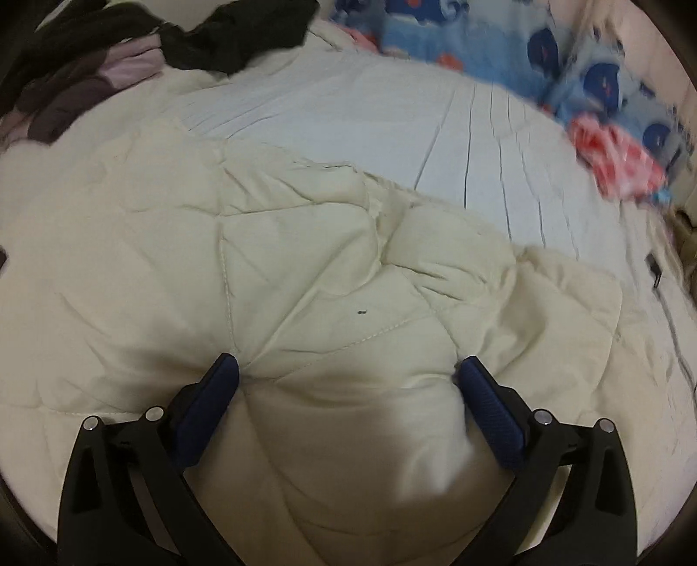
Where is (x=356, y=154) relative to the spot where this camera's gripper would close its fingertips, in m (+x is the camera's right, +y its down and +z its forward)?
(0.009, -0.191, 0.162)

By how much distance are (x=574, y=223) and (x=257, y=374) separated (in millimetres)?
425

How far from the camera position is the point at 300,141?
0.295m

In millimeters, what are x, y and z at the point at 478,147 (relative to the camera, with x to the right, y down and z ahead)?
(209, -224, 358)

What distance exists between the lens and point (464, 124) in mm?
429

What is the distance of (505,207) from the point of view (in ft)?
0.874

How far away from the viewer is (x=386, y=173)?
275 mm

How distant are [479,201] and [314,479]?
0.293 m

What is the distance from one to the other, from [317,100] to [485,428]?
1.748 feet

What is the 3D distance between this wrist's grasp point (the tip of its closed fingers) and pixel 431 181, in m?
0.230

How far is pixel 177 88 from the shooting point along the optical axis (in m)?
0.367

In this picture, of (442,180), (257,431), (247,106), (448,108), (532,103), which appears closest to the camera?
(257,431)

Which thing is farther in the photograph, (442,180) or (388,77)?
(388,77)

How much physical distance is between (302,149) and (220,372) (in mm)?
271

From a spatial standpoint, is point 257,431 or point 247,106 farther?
point 247,106

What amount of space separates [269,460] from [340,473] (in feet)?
0.106

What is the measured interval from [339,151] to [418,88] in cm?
45.4

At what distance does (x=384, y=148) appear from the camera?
310mm

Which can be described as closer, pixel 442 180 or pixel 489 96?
pixel 442 180

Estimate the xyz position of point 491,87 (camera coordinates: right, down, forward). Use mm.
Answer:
(448, -623, 584)

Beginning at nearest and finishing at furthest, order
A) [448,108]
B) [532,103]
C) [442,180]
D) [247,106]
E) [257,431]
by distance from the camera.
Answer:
1. [257,431]
2. [442,180]
3. [247,106]
4. [448,108]
5. [532,103]

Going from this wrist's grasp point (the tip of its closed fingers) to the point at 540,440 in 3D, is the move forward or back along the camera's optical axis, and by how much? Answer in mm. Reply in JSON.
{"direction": "back", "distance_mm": 76}

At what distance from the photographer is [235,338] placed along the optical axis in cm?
12.4

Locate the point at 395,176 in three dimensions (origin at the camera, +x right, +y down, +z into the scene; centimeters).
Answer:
(5.0, -11.9, 27.3)

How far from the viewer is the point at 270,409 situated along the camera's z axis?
4.26 inches

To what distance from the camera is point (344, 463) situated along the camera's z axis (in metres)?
0.094

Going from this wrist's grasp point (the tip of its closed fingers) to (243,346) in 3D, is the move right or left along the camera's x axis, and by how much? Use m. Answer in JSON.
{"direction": "left", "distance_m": 0.053}
